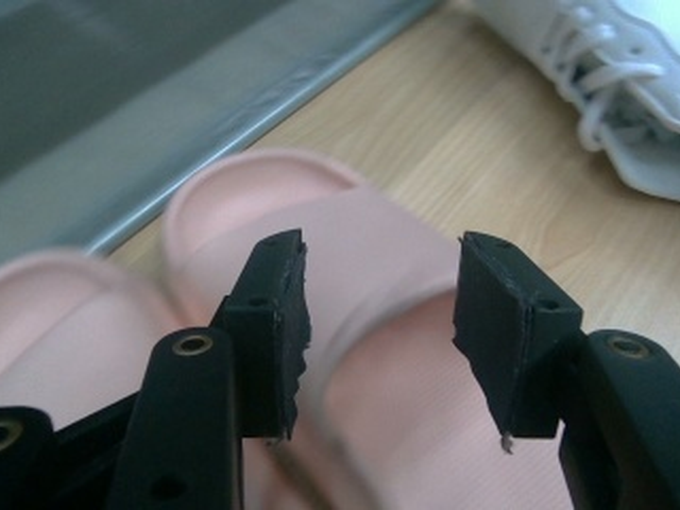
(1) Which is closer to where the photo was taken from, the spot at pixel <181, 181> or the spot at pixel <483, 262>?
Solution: spot at pixel <483, 262>
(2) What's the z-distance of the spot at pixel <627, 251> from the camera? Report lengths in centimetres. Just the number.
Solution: 23.3
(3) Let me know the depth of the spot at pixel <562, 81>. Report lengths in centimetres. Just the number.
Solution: 24.8
